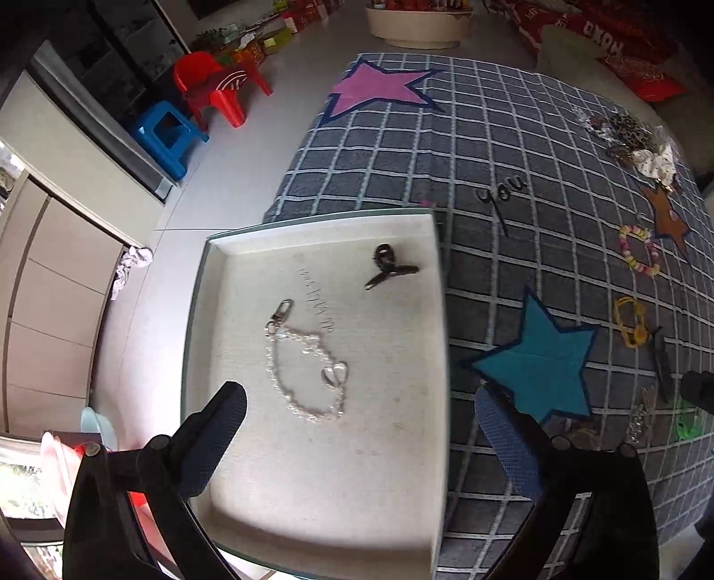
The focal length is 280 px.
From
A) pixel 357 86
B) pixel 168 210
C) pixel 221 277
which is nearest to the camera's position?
pixel 221 277

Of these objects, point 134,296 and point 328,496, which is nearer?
point 328,496

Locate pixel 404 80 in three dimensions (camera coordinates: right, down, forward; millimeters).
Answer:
(68, -344, 313)

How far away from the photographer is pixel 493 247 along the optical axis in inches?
8.42

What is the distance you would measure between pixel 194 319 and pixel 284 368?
3.66 inches

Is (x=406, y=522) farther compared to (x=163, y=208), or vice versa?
(x=163, y=208)

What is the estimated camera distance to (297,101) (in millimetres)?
1201

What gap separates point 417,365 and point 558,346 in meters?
0.120

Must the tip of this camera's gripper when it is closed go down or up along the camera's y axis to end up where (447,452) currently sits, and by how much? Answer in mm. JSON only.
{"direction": "down", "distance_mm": 60}

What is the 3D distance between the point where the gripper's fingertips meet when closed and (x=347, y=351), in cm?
7.4

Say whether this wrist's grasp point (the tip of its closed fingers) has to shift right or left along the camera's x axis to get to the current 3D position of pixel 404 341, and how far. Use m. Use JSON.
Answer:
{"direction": "right", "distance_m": 0.033}

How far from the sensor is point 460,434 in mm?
178

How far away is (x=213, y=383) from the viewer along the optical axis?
0.218 meters

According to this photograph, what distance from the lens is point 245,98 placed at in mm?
1353

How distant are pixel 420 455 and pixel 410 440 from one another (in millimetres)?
14

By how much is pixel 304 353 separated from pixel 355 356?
0.041 metres

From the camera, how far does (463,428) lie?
178 millimetres

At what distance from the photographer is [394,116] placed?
0.928ft

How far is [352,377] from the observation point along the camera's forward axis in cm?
19.8

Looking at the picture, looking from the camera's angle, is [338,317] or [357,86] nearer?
[338,317]

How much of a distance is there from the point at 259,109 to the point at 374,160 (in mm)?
1551

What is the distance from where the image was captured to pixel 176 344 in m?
0.894

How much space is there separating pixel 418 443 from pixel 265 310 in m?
0.164

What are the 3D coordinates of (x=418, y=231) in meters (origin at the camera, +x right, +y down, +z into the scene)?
(0.047, -0.059, 0.212)

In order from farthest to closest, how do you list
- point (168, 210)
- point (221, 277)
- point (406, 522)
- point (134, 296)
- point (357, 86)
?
1. point (168, 210)
2. point (134, 296)
3. point (357, 86)
4. point (221, 277)
5. point (406, 522)

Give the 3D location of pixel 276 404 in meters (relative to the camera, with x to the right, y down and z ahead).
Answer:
(-0.067, 0.079, 0.202)

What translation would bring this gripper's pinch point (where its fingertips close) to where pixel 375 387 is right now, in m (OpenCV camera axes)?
(0.011, 0.025, 0.062)
